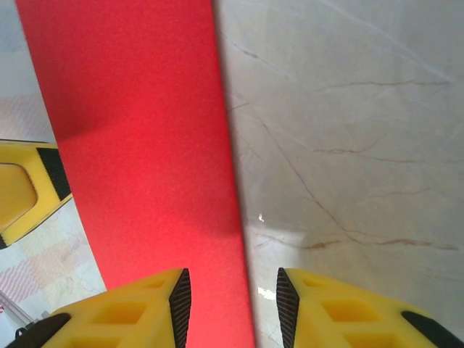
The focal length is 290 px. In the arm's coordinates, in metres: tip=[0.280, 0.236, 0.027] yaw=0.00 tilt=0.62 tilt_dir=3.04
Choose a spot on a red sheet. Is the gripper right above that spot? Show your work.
Red sheet: pixel (127, 68)
Spot straight below the gripper: (260, 253)
Gap right in the image ≈ -0.051 m
Gap up in the image ≈ 0.064 m
Image right, in the arm's axes = (cos(yaw), sin(yaw)) = (cos(0.00), sin(0.00)) = (1.000, 0.000)
Image up, in the arm's axes = (-sin(yaw), cos(yaw)) = (0.000, 1.000)
Move = gap right · image right + gap up · image up = -0.051 · (1.000, 0.000) + 0.064 · (0.000, 1.000) = (-0.051, 0.064) m
Target = tip + move = (0.280, 0.236) + (-0.051, 0.064) = (0.229, 0.300) m
Length of the move = √((-0.051)² + 0.064²) = 0.082 m
Lined up (within 0.02 m)? 0.082 ≥ 0.02, so no
